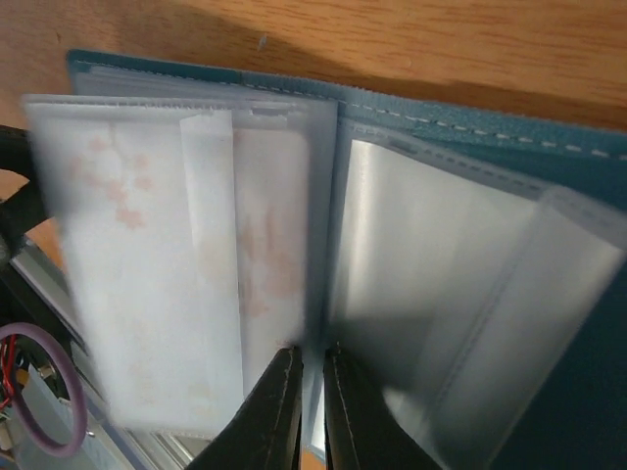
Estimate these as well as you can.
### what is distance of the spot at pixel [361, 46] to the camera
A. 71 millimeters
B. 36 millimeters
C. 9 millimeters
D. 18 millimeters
A

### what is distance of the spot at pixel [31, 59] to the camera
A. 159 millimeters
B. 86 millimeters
A

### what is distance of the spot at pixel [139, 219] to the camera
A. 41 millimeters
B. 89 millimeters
B

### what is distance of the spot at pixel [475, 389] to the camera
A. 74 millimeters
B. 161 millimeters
A

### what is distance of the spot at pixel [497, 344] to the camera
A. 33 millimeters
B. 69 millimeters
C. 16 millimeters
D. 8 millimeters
B

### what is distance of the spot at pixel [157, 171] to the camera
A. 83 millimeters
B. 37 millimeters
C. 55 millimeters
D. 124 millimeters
A

